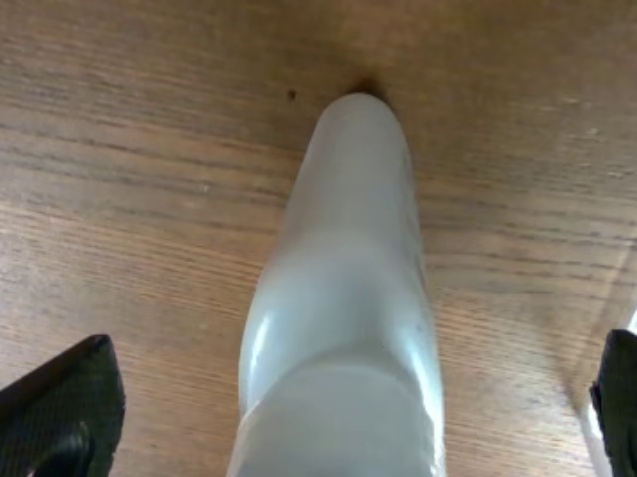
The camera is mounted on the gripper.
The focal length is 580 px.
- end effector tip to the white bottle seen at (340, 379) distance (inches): 1
